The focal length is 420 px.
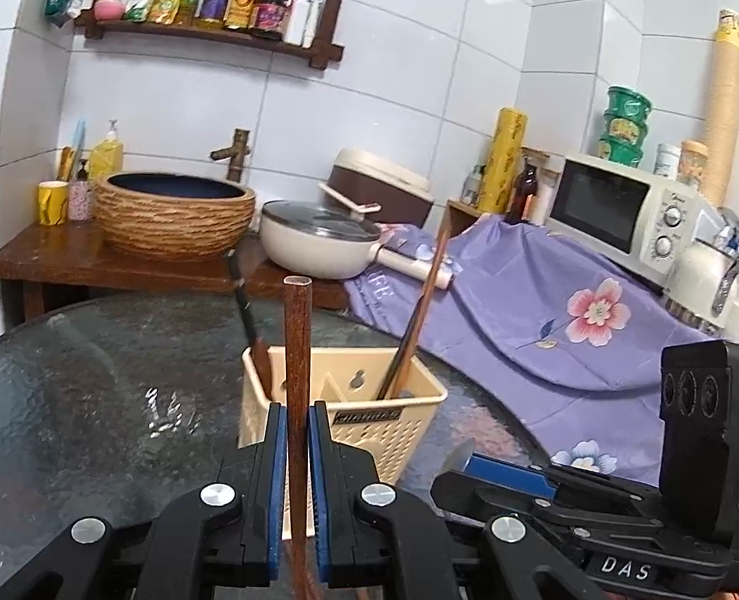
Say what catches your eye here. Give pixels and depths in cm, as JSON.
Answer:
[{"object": "wooden chopstick", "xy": [298, 365], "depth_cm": 11.1}]

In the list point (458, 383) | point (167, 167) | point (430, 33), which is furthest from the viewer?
point (430, 33)

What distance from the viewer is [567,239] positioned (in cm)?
105.5

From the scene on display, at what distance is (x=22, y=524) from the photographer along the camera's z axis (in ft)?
0.705

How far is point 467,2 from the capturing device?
1.172m

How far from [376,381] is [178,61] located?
1087 millimetres

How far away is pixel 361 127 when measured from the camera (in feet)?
4.068

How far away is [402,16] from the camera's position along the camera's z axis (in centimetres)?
112.7

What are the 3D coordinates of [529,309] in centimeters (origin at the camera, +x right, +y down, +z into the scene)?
(39.4, 2.2, 97.9)

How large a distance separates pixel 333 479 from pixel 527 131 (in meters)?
1.524

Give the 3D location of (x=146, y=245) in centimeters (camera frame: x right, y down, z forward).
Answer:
(-44.8, -11.3, 76.1)

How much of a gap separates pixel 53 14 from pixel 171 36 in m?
0.389

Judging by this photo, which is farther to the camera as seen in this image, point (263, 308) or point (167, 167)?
point (167, 167)

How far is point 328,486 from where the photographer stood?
0.083 metres

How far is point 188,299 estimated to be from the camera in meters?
0.685

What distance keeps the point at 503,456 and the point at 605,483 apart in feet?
1.123

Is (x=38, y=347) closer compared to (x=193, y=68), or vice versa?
(x=38, y=347)

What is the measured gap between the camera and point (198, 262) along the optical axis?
843mm
